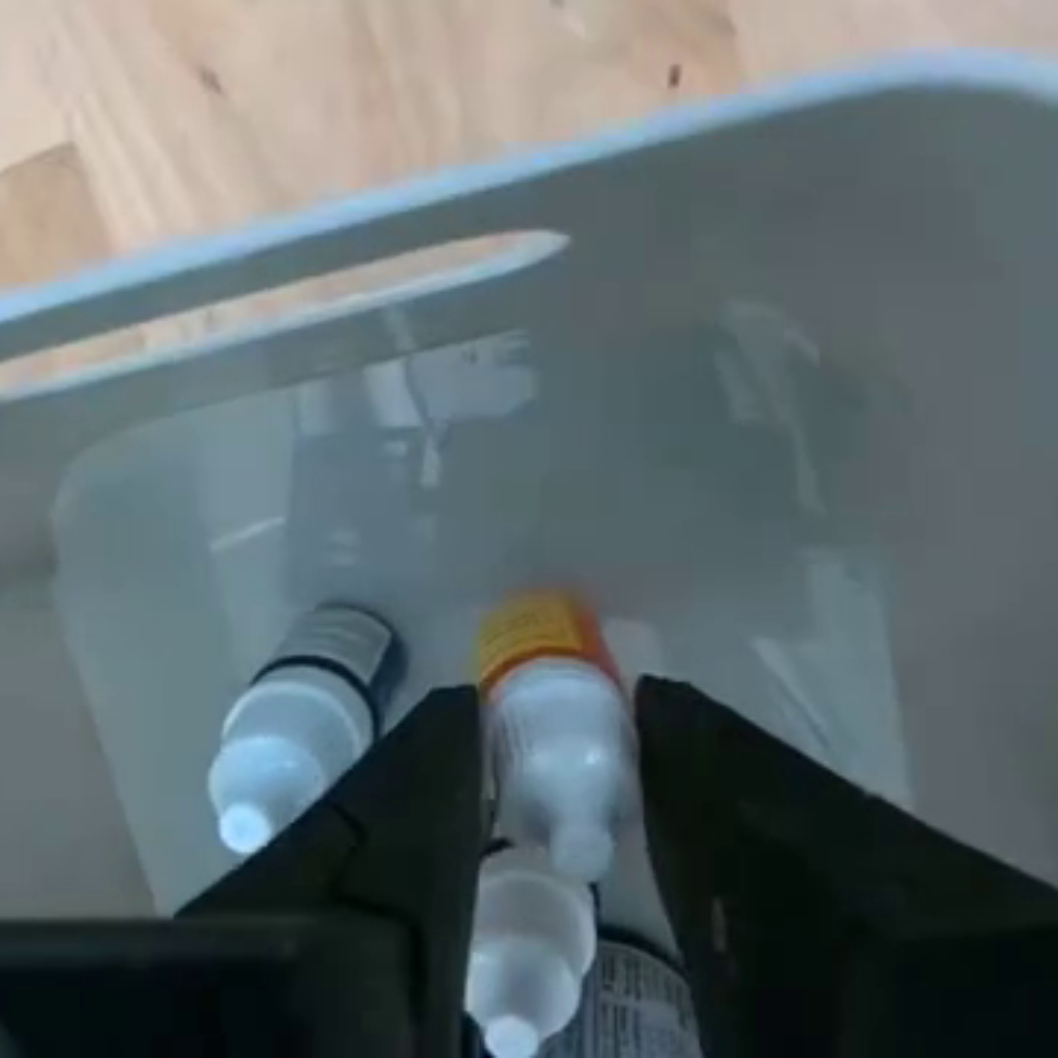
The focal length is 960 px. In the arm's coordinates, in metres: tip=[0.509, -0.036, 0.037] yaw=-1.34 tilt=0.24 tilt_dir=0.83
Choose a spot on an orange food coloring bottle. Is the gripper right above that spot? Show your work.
Orange food coloring bottle: at (545, 721)
Going straight down, the gripper lands at: (551, 703)
Error right in the image ~ 0.000 m
Error up in the image ~ 0.003 m
Image right, in the arm's axes = (cos(yaw), sin(yaw)) = (cos(-1.34), sin(-1.34)) = (0.229, -0.973)
Image up, in the arm's axes = (-sin(yaw), cos(yaw)) = (0.973, 0.229)
Move = error right * image right + error up * image up = 0.000 * (0.229, -0.973) + 0.003 * (0.973, 0.229) = (0.003, 0.001) m
New position = tip + move = (0.509, -0.036) + (0.003, 0.001) = (0.512, -0.035) m
Distance to move = sqrt(0.003**2 + 0.001**2) = 0.003 m
Lined up (within 0.02 m)? 0.003 < 0.02, so yes
